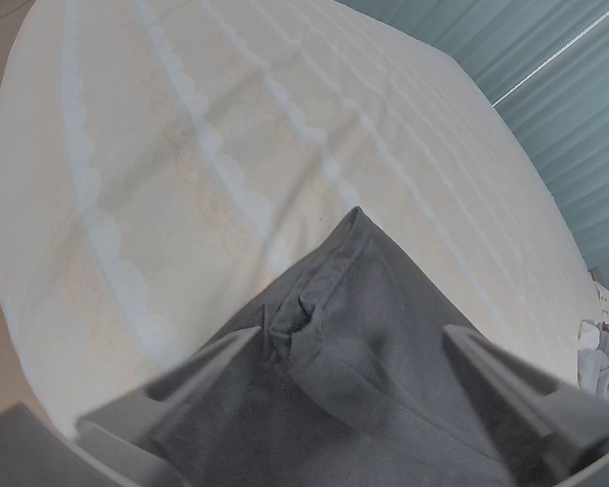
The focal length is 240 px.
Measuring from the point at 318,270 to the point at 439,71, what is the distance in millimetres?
712

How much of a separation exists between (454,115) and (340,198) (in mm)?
412

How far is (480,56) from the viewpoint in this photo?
2.916 ft

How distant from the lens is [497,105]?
96.2 centimetres

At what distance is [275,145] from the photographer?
0.545 ft

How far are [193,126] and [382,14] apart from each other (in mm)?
1997

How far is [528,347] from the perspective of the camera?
8.38 inches

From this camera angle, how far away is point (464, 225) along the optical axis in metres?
0.238

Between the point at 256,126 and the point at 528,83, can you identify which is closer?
the point at 256,126

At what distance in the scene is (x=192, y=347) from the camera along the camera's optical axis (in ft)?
0.353

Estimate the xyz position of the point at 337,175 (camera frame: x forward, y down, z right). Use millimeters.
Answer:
(180, -53, 25)

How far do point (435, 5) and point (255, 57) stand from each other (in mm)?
1724

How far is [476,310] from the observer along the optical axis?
0.196 metres

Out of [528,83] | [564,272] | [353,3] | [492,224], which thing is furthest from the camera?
[353,3]

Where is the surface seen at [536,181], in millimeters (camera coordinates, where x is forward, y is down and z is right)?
(602, -211, 851)

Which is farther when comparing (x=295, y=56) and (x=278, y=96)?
(x=295, y=56)

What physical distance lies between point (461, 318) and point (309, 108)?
237 millimetres

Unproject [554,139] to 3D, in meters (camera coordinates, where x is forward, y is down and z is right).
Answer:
(0.788, -0.564, 1.391)

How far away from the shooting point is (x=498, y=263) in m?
0.245

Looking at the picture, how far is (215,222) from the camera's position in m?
0.132

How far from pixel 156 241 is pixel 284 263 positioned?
0.230ft

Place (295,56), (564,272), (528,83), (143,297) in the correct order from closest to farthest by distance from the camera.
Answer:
(143,297) < (295,56) < (564,272) < (528,83)

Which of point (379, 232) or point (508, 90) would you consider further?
point (508, 90)
